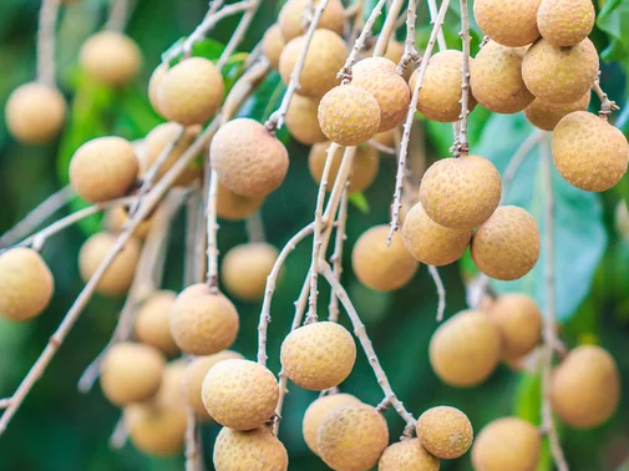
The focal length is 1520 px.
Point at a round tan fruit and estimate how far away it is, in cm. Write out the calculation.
Position in the image: (461, 192)
Opposite edges: (422, 204), (500, 178)
Apparent size = sqrt((500 - 422)^2 + (204 - 178)^2) = 82 px
True size ≈ 2.1 cm
Depth = focal length * true size / apparent size = 1520 * 2.1 / 82 = 38.9 cm
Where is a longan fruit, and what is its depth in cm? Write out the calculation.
Position in the image: (586, 388)
Opposite edges: (577, 426), (594, 347)
Apparent size = sqrt((594 - 577)^2 + (426 - 347)^2) = 81 px
True size ≈ 3.0 cm
Depth = focal length * true size / apparent size = 1520 * 3.0 / 81 = 56.3 cm
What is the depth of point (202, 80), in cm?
48.8
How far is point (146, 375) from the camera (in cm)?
58.8
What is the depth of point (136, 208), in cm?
50.7
